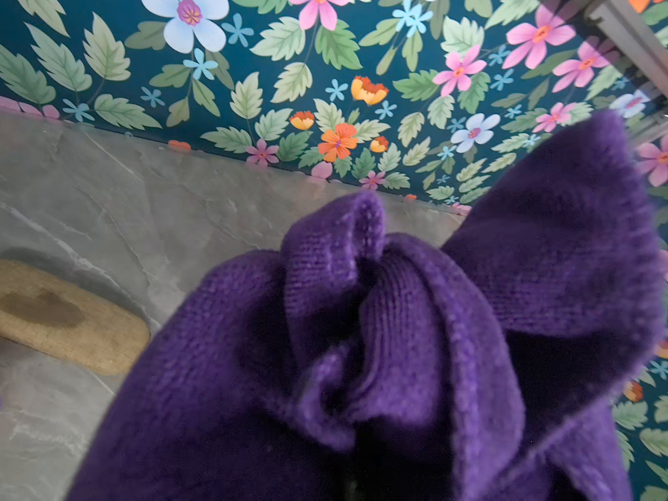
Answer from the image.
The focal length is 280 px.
<question>Please verify whether the lens is less than 500 mm from the spot at x=101, y=66.
(A) Yes (B) No</question>
<answer>(A)</answer>
<question>Looking at this photo, what's the depth of the spot at x=575, y=239?
(A) 61 mm (B) 30 mm</question>
<answer>(A)</answer>
<question>ok so the spot at x=166, y=226 and the spot at x=102, y=289, which one is further away from the camera in this shot
(A) the spot at x=166, y=226 (B) the spot at x=102, y=289</question>
<answer>(A)</answer>
<question>Would you say the spot at x=324, y=64 sits under 200 mm away from the camera?
(A) Yes (B) No</question>
<answer>(B)</answer>
<question>depth of the spot at x=291, y=86
(A) 232 mm (B) 722 mm (C) 409 mm</question>
<answer>(C)</answer>
<question>What's the 3D distance the spot at x=193, y=191 to the spot at x=575, y=239?
(A) 1949 mm (B) 453 mm (C) 4043 mm (D) 939 mm</question>
<answer>(B)</answer>
<question>Would the spot at x=193, y=191 be more than 550 mm from the camera in this shot?
(A) No (B) Yes</question>
<answer>(A)</answer>
<question>How far are the spot at x=291, y=86 and the spot at x=166, y=226 from each other?
(A) 173 mm (B) 255 mm (C) 117 mm</question>
<answer>(B)</answer>
